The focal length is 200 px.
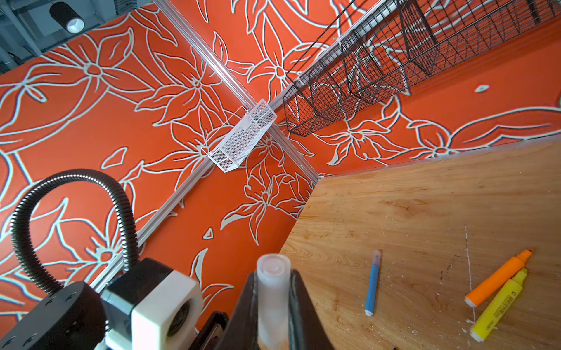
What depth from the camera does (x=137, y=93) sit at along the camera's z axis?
2.138 ft

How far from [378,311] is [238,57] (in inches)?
31.83

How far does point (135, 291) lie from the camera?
0.369 feet

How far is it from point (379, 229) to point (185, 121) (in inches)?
27.79

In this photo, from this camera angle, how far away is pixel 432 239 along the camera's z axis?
0.41 m

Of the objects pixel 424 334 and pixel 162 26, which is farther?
pixel 162 26

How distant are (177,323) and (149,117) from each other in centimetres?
69.9

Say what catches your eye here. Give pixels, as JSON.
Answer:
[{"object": "clear pen cap", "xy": [271, 278]}]

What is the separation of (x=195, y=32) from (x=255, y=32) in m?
0.30

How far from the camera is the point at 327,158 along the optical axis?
848 millimetres

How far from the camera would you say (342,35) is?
17.87 inches

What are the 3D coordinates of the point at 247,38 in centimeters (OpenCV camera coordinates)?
(-8.6, -40.2, 64.2)

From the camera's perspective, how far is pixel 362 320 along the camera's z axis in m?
0.41

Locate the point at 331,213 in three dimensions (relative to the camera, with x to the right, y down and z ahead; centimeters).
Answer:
(20.7, 14.8, 70.9)

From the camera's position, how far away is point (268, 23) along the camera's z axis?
1.857 feet

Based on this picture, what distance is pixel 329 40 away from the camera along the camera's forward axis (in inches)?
19.91

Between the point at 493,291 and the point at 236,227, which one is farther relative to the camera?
the point at 236,227
